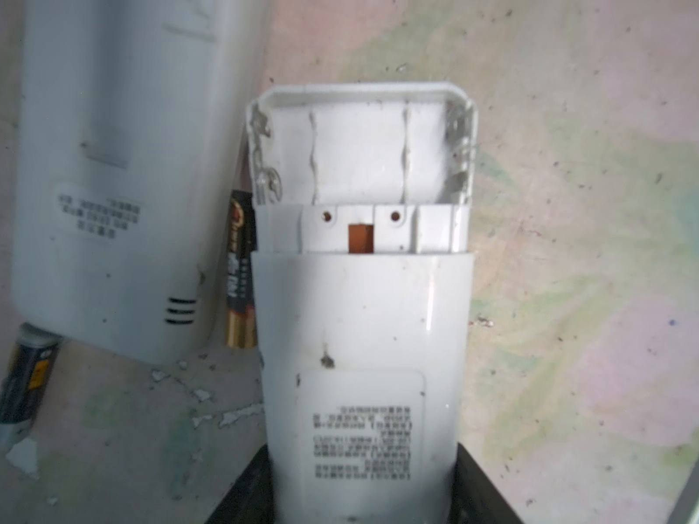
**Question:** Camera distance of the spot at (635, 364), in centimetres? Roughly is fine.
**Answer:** 9cm.

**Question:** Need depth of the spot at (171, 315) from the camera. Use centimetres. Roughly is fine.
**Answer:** 8cm.

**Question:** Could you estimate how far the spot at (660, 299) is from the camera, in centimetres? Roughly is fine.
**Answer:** 9cm.

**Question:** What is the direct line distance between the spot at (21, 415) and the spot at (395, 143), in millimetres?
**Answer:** 147mm.

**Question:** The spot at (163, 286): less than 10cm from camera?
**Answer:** Yes.

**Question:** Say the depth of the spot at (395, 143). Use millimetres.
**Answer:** 75mm.

